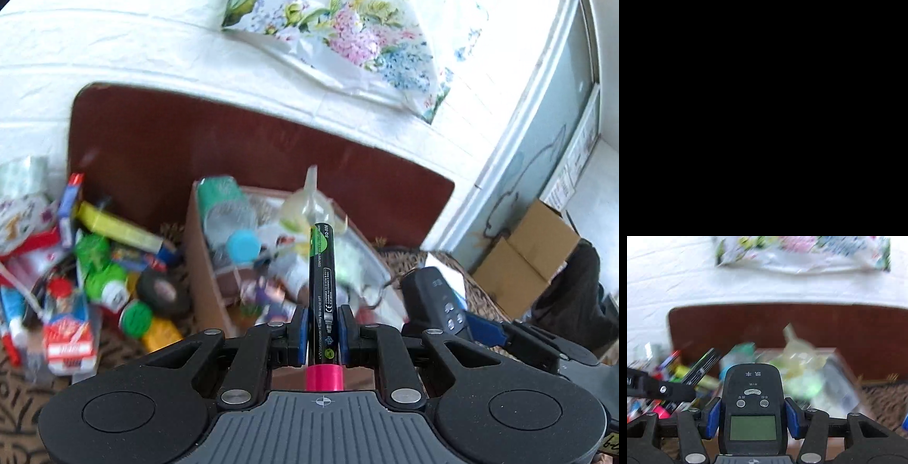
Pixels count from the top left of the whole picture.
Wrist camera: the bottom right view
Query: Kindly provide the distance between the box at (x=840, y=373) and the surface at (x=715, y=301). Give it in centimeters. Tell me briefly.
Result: approx 35.9 cm
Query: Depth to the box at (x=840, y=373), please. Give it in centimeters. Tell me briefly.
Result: Depth: 35.8 cm.
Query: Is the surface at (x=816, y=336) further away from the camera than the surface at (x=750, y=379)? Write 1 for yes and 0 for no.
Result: 1
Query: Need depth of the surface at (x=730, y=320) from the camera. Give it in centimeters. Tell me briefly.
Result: Approximately 50.1 cm.
